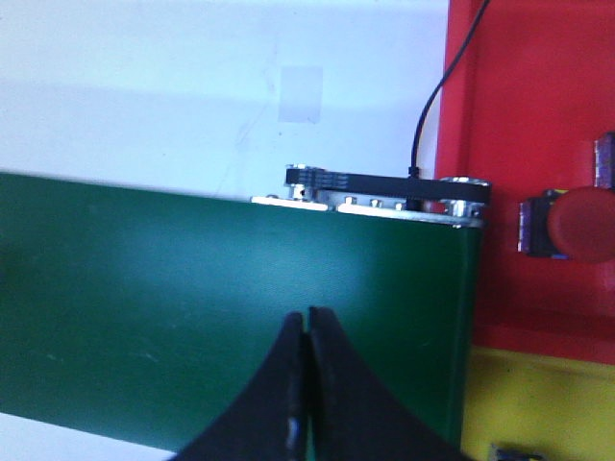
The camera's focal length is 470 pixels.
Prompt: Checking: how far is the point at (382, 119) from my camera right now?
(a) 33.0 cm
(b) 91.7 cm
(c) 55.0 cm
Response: a

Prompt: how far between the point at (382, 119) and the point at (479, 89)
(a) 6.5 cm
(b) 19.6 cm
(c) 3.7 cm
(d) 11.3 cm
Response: a

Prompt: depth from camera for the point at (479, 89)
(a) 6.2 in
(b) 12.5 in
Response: b

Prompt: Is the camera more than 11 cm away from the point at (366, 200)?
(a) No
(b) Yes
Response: b

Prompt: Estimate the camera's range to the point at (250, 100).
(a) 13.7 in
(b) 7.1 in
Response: a

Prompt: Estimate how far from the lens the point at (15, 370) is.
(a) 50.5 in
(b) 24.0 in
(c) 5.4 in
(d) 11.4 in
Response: d

